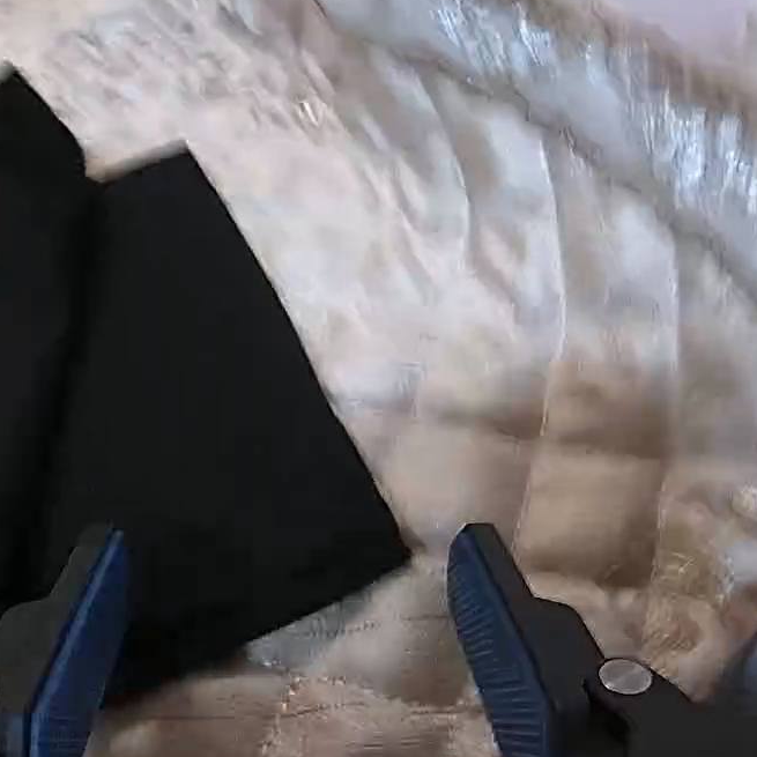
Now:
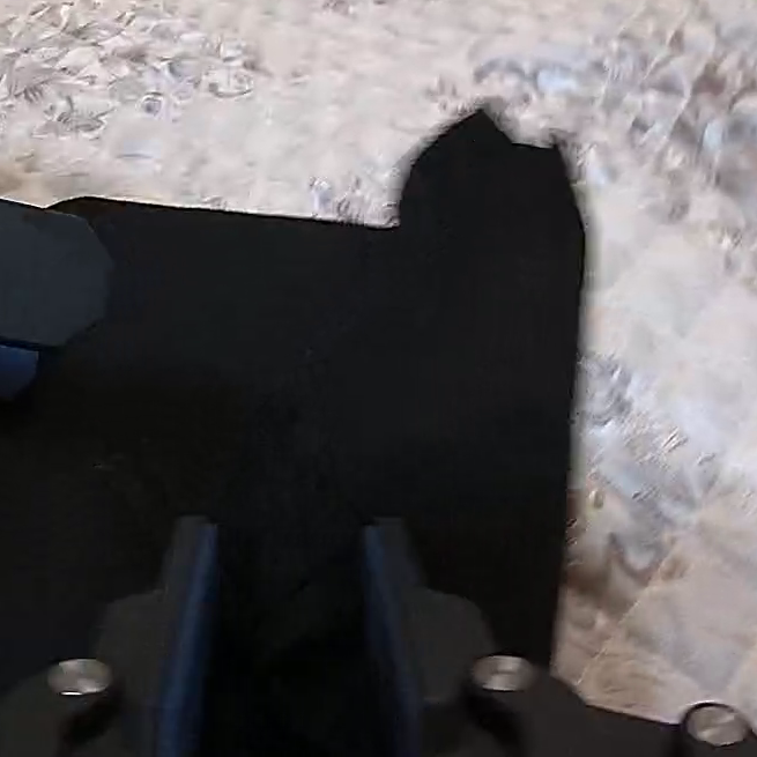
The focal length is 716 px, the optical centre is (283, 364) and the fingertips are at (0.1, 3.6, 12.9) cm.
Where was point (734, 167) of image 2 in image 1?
[264, 19]
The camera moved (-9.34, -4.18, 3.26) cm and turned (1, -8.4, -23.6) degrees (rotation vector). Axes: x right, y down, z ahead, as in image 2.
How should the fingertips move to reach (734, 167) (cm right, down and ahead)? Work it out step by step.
Same point in image 1: (264, 19)
Lens distortion: too large to triangulate
Depth by eye ≈ 23.6 cm
Right of the camera ≈ 18.0 cm
Down from the camera ≈ -7.9 cm
From the fingertips = (right, down, depth) - fingertips = (18.0, -7.9, 23.6) - (0.1, 3.6, 12.9) = (17.9, -11.5, 10.7) cm
Between the fingers? no
